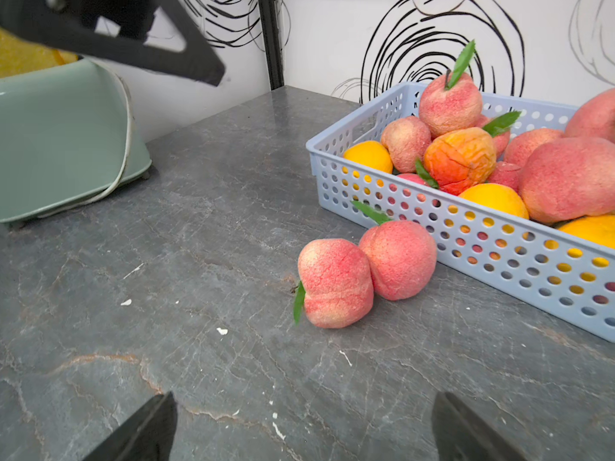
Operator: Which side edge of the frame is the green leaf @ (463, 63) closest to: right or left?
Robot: right
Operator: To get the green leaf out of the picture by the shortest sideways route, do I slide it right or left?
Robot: right
